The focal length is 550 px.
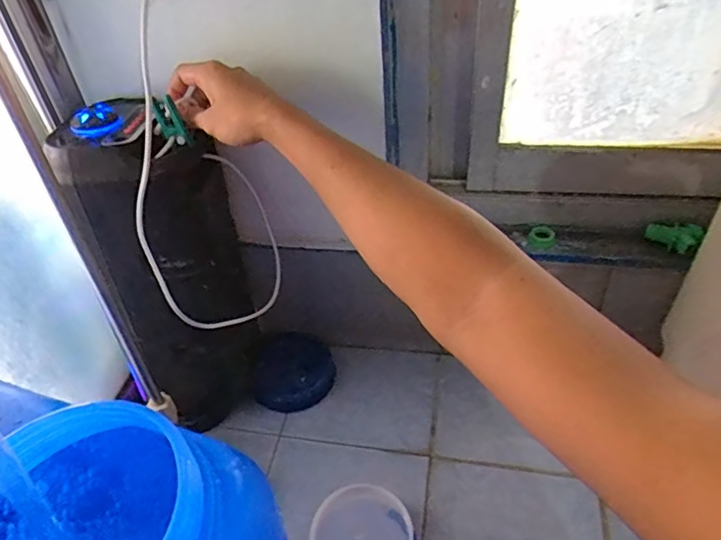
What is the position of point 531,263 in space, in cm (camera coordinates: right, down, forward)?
(11.0, -0.4, 35.4)

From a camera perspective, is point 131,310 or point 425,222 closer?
point 425,222

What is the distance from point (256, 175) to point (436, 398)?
1.242ft

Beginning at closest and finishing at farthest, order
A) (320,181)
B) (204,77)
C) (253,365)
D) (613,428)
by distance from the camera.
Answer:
(613,428) → (320,181) → (204,77) → (253,365)

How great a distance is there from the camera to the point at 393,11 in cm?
55.6

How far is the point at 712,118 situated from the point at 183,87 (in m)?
0.533

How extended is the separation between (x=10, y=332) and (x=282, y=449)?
1.131 ft

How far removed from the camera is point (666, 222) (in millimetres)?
671

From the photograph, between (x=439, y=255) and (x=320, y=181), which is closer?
(x=439, y=255)

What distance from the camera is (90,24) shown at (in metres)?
0.570

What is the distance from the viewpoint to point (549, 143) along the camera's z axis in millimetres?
633

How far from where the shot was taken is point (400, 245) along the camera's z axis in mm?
400

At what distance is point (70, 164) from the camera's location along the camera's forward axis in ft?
1.670

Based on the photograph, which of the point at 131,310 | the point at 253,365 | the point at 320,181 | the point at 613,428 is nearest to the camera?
the point at 613,428

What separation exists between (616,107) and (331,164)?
346mm

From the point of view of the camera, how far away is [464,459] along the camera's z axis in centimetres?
68.5

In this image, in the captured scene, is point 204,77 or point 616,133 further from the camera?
point 616,133

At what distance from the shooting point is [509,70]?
59.6cm

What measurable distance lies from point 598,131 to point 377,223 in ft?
1.157

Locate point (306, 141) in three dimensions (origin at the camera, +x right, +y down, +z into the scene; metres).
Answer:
(-0.045, -0.107, 0.457)

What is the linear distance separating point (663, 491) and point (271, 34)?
0.496 meters

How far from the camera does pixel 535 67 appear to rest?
578 millimetres

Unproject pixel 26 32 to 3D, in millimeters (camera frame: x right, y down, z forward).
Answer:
(-324, -230, 532)
